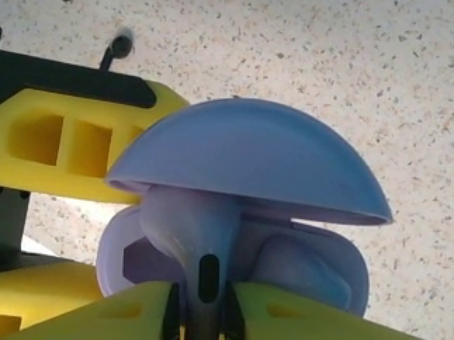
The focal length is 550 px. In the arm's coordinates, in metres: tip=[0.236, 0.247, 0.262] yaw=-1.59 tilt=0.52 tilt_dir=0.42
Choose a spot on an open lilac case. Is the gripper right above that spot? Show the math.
Open lilac case: pixel (321, 274)
Where the gripper would land: (201, 308)
Error right in the image ≈ 0.019 m
Error up in the image ≈ 0.004 m
Image right, in the arm's axes = (cos(yaw), sin(yaw)) = (cos(-1.59), sin(-1.59)) = (-0.019, -1.000)
Image up, in the arm's axes = (-sin(yaw), cos(yaw)) = (1.000, -0.019)
Move = error right * image right + error up * image up = 0.019 * (-0.019, -1.000) + 0.004 * (1.000, -0.019) = (0.004, -0.019) m
New position = tip + move = (0.236, 0.247) + (0.004, -0.019) = (0.240, 0.228) m
Length of the move = sqrt(0.004^2 + (-0.019)^2) = 0.019 m
Lined up (within 0.02 m)? 0.019 < 0.02, so yes
